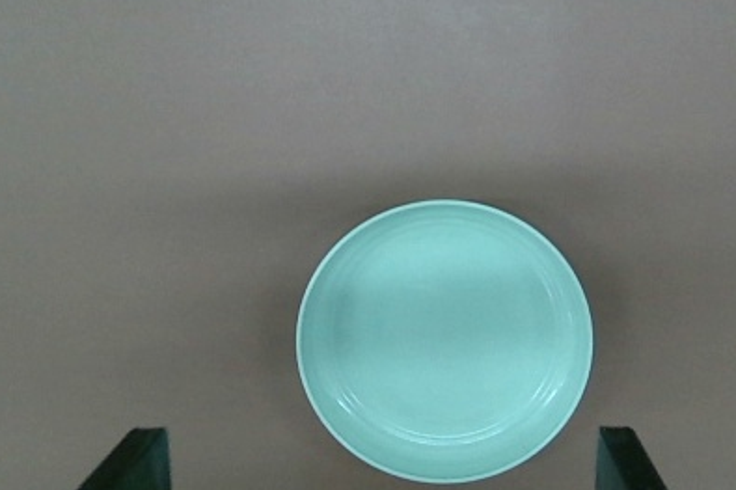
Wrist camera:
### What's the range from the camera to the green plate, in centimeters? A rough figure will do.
50

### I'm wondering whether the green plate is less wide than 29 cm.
Yes.

